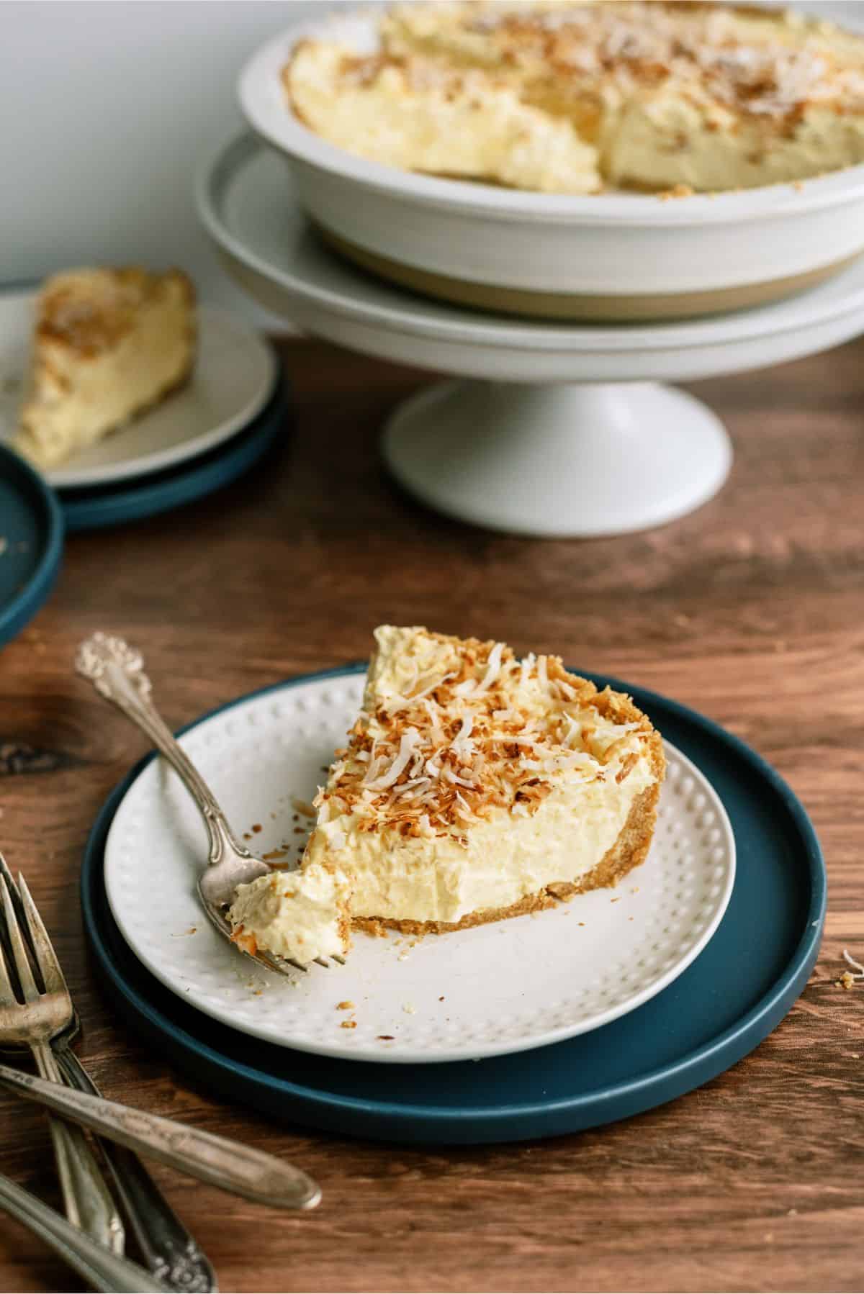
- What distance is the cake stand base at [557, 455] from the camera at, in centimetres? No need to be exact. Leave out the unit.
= 80
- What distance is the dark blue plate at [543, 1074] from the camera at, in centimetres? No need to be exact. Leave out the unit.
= 53
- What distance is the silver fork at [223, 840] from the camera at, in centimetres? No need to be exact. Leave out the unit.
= 58
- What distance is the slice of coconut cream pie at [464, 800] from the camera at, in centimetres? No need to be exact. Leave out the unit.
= 56
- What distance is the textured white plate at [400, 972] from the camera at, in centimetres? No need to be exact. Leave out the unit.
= 55
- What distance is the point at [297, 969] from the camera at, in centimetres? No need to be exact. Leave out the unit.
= 54
